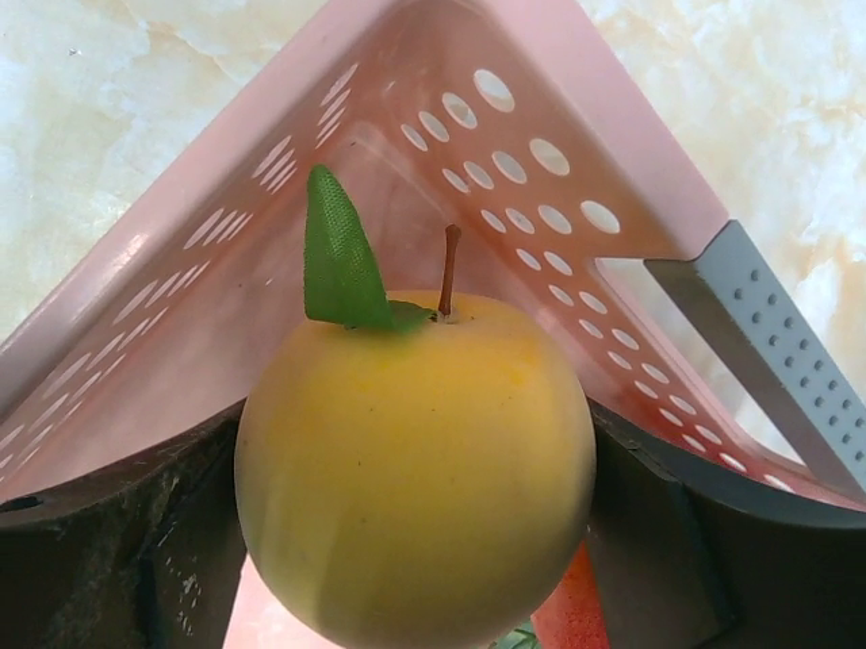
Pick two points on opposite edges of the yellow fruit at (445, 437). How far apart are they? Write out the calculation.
Real size ≈ 6.9 cm
Endpoints: (257, 385), (593, 479)
Size in the image = √((593 − 257)² + (479 − 385)²) = 349 px
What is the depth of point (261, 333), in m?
0.15
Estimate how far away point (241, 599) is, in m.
0.17
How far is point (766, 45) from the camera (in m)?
0.17
